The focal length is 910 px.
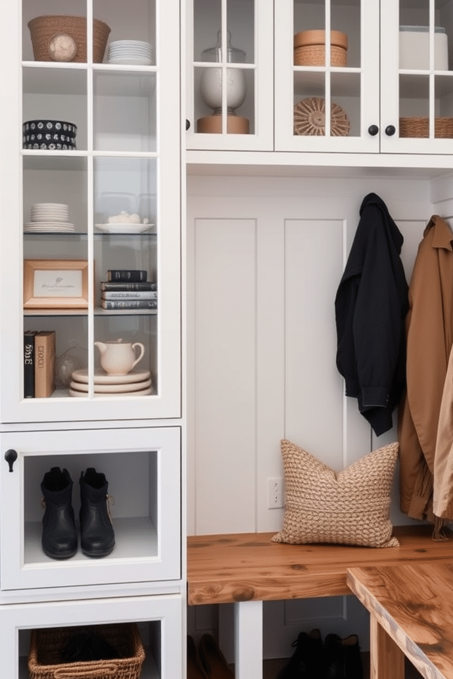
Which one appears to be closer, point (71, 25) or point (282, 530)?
point (71, 25)

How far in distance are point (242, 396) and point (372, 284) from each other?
0.60m

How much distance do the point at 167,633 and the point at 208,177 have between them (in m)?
1.48

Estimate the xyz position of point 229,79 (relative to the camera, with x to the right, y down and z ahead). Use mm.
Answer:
(10, -811, 2816)

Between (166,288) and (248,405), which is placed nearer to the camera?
(166,288)

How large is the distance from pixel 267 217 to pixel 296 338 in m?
0.44

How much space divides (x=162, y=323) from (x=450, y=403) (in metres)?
0.86

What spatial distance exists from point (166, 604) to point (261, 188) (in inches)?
55.6

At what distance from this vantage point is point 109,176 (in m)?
2.67

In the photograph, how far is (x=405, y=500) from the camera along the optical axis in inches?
124

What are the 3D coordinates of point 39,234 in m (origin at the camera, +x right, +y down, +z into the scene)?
(-0.54, -0.30, 2.64)

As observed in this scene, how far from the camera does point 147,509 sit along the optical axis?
290cm

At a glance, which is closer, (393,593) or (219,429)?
(393,593)

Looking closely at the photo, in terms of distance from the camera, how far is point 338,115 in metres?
2.87

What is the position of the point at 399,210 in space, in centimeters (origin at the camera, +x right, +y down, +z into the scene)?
(62, -47, 324)

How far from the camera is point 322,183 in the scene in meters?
3.18

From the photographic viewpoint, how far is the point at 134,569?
270cm

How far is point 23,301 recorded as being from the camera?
2.63 metres

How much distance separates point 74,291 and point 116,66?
0.67 meters

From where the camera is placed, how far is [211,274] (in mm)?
3138

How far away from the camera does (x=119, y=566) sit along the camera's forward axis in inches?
106
